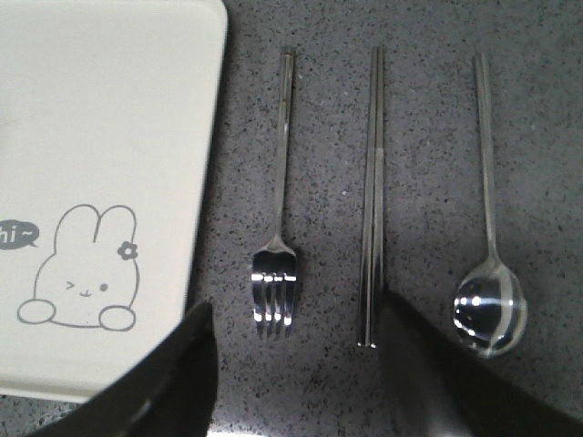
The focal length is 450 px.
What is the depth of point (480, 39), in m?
0.297
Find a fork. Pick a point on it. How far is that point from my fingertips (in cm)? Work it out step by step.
Where the fingertips would meet: at (300, 331), depth ≈ 11.7 cm
Fork: at (274, 259), depth ≈ 24.8 cm
Forward = object depth - fingertip depth = 24.8 - 11.7 = 13.1 cm
Right of the fingertips ≈ -1.1 cm
Down from the fingertips ≈ -0.3 cm
Total distance = √(forward² + right² + down²) = √(13.1² + (-1.1)² + (-0.3)²) = 13.1 cm
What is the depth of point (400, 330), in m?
0.093
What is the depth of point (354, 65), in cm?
29.6
